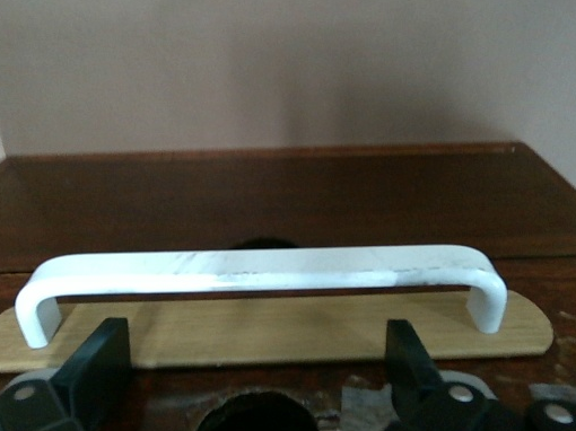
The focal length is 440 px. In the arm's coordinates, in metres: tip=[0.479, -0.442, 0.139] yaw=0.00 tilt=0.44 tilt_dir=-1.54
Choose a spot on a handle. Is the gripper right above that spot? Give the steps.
Handle: at (247, 270)
Spot straight below the gripper: (257, 343)
Gap right in the image ~ -0.001 m
Gap up in the image ~ 0.041 m
Image right, in the arm's axes = (cos(yaw), sin(yaw)) = (cos(0.00), sin(0.00)) = (1.000, 0.000)
Image up, in the arm's axes = (-sin(yaw), cos(yaw)) = (0.000, 1.000)
Move = gap right * image right + gap up * image up = -0.001 * (1.000, 0.000) + 0.041 * (0.000, 1.000) = (-0.001, 0.041) m
Target = tip + move = (0.479, -0.442) + (-0.001, 0.041) = (0.478, -0.401) m
Length of the move = sqrt((-0.001)**2 + 0.041**2) = 0.041 m
Lined up (within 0.02 m)? 0.041 >= 0.02, so no
